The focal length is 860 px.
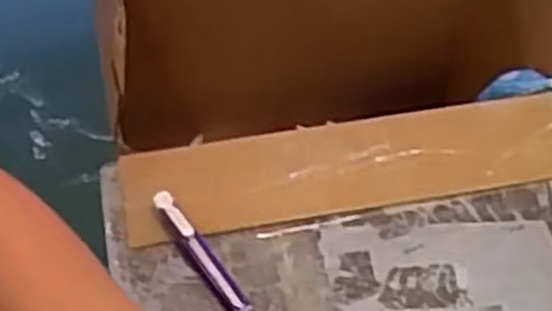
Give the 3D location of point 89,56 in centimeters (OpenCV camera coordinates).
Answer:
(-37.9, -20.1, 175.5)

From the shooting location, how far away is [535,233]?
0.675m

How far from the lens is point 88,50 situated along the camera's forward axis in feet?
5.846

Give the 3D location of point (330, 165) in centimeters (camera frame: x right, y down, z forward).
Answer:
(4.5, 0.8, 70.4)

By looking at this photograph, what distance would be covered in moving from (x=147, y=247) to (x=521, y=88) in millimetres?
366

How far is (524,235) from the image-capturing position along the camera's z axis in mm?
675

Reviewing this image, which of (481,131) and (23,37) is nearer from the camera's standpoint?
(481,131)

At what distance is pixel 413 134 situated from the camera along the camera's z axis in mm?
721

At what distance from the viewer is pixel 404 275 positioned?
648mm

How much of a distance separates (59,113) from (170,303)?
3.717 ft

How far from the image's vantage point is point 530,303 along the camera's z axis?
633 mm

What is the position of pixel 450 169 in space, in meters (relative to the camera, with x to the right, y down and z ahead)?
(0.144, 0.011, 0.706)

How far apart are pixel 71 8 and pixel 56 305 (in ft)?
5.112

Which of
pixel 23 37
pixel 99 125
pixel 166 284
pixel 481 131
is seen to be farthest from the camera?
pixel 23 37

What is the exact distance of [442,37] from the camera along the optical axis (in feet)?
2.968

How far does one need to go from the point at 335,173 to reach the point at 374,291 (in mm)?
109

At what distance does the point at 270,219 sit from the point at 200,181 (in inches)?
2.57

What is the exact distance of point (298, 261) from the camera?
0.652 m

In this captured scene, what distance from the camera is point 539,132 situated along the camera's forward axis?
73.3 centimetres

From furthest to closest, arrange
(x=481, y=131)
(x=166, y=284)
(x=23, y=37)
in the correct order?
(x=23, y=37), (x=481, y=131), (x=166, y=284)

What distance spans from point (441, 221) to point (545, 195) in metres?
0.093

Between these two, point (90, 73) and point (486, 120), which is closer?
point (486, 120)

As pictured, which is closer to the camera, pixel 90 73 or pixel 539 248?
pixel 539 248
